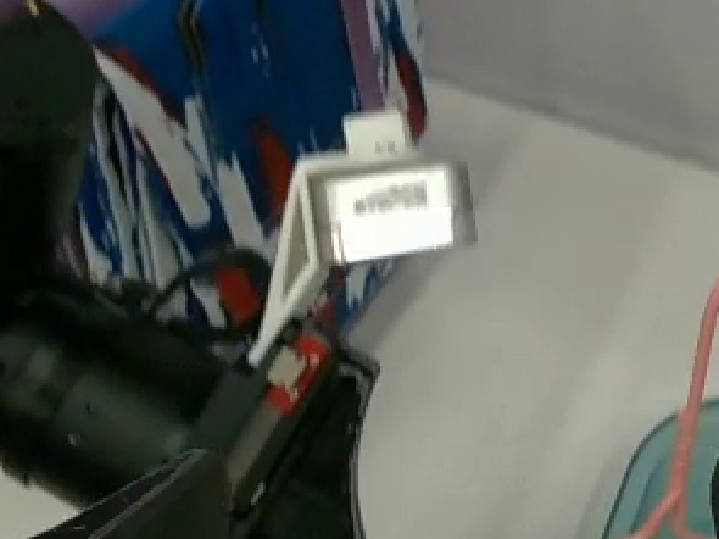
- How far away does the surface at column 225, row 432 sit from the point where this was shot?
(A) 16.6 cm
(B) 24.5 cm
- (B) 24.5 cm
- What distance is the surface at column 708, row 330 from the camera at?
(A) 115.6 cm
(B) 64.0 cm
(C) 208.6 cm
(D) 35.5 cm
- (B) 64.0 cm
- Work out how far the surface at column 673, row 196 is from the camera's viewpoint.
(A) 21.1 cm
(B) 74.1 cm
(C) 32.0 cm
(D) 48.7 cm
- (B) 74.1 cm
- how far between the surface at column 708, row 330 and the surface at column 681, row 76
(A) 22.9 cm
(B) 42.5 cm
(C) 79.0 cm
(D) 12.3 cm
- (A) 22.9 cm
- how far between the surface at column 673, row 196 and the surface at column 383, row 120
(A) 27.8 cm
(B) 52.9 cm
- (B) 52.9 cm
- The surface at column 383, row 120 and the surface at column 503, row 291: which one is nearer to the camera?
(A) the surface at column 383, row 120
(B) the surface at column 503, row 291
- (A) the surface at column 383, row 120
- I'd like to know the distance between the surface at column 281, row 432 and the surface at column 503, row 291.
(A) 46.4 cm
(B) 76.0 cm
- (A) 46.4 cm
